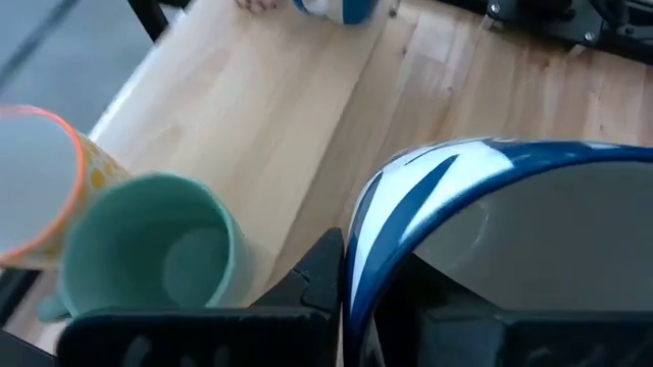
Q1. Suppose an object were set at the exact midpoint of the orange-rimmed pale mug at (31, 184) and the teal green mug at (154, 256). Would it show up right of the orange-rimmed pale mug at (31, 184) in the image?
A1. yes

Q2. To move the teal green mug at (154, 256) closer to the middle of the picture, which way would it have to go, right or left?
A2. right

